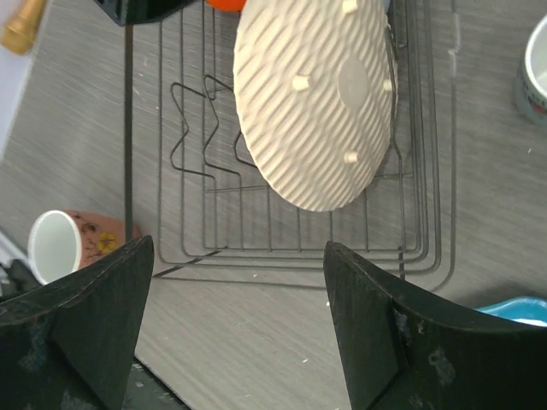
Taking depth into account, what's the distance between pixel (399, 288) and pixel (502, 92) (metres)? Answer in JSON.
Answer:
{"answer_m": 0.281}
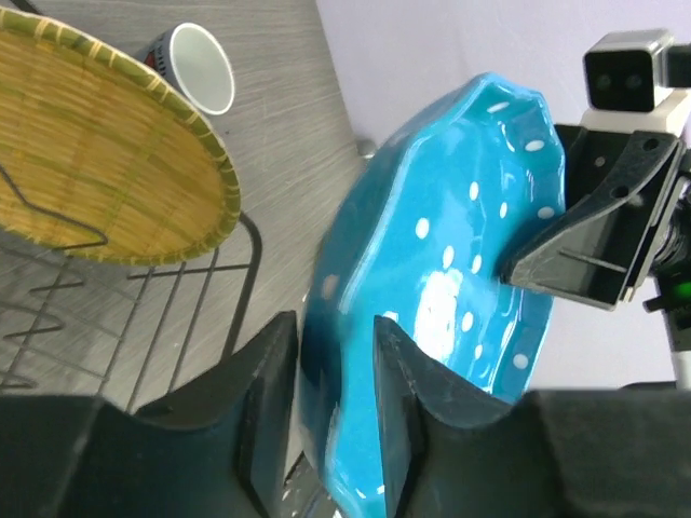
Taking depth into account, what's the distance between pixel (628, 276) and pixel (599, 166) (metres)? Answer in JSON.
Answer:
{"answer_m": 0.068}
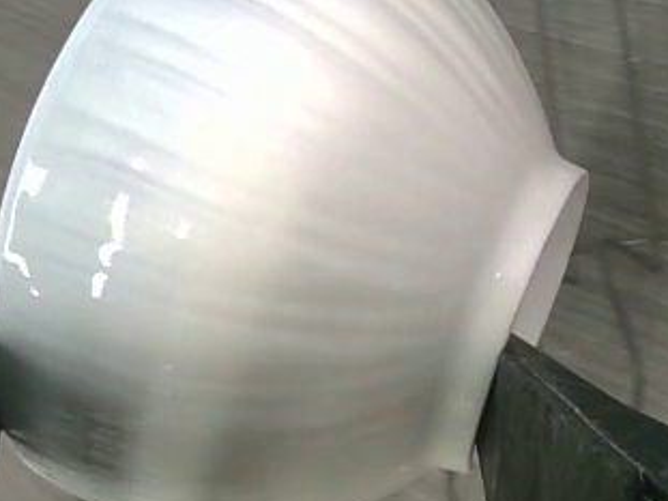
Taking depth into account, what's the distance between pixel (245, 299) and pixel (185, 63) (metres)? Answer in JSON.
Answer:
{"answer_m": 0.032}
